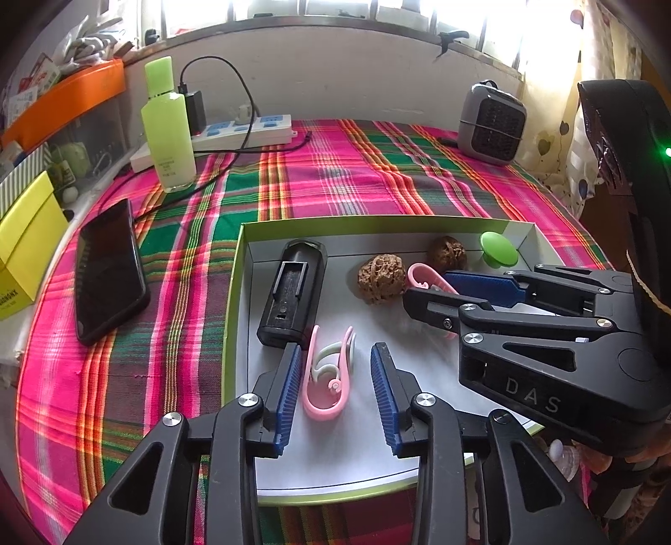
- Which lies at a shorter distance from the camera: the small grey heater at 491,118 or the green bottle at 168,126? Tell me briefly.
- the green bottle
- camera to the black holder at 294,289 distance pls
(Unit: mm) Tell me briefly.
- Approximately 137 mm.
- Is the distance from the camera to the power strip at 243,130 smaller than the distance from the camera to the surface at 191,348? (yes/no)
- no
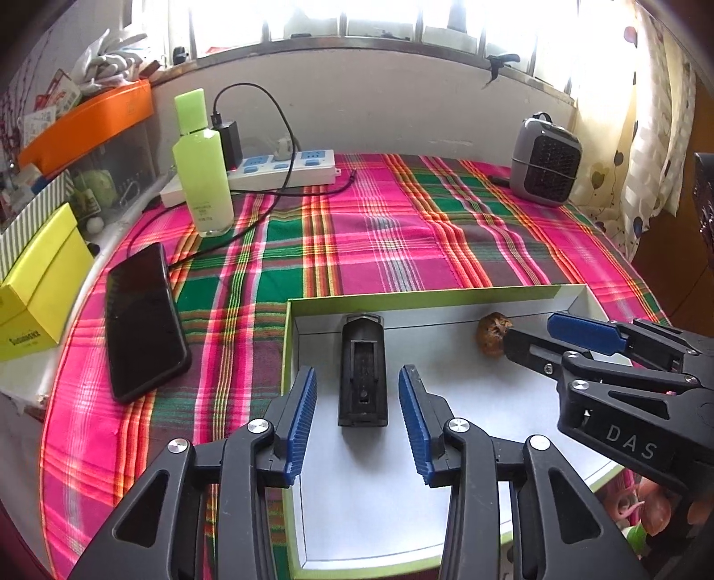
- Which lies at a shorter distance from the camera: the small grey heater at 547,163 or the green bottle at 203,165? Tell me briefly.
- the green bottle
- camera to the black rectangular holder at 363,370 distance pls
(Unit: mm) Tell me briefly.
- Approximately 146 mm.
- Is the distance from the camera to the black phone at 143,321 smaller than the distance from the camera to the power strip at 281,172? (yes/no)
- yes
